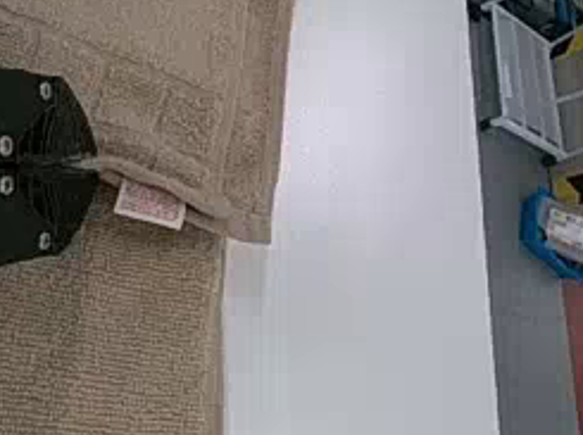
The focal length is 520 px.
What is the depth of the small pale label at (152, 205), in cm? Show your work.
Real size ≈ 2.8 cm
Endpoints: (116, 195), (183, 214)
Size in the image = sqrt((183 - 116)^2 + (214 - 195)^2) = 70 px
Distance from the camera = focal length * real size / size in the image = 520 * 2.8 / 70 = 20.8 cm
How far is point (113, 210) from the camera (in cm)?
21.6
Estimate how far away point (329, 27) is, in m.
0.335
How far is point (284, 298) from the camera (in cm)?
25.4
